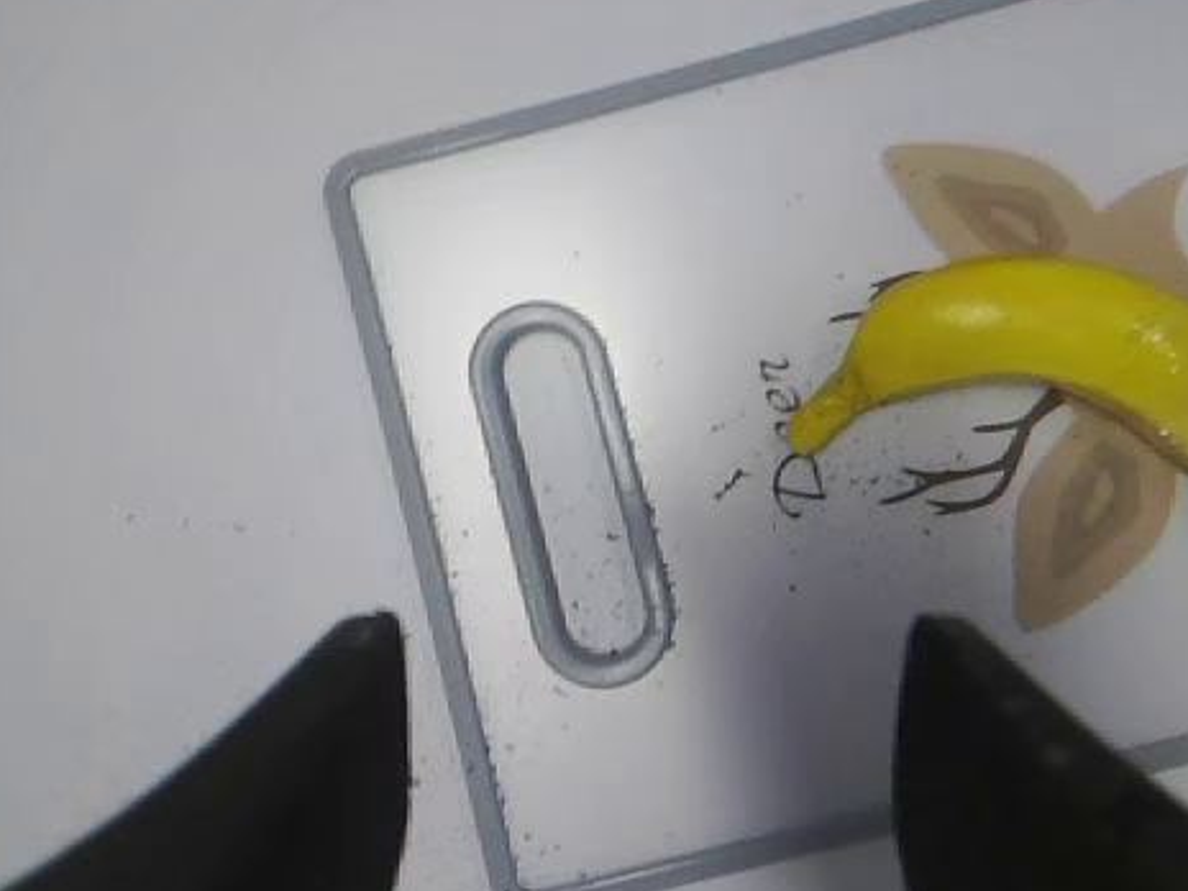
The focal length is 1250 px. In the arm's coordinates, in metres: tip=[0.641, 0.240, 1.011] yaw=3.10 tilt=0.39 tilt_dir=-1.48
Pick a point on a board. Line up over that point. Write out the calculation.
Board: at (444, 620)
Spot straight below the gripper: (685, 515)
Offset right in the picture ≈ -0.069 m
Offset up in the picture ≈ -0.031 m
Picture right, in the arm's axes = (cos(yaw), sin(yaw)) = (cos(3.10), sin(3.10)) = (-0.999, 0.042)
Picture up, in the arm's axes = (-sin(yaw), cos(yaw)) = (-0.042, -0.999)
Move = offset right · picture right + offset up · picture up = -0.069 · (-0.999, 0.042) + (-0.031) · (-0.042, -0.999) = (0.070, 0.028) m
Target = tip + move = (0.641, 0.240) + (0.070, 0.028) = (0.711, 0.268) m
Length of the move = √(0.070² + 0.028²) = 0.075 m
Lined up before moving (within 0.02 m)? 0.075 ≥ 0.02, so no
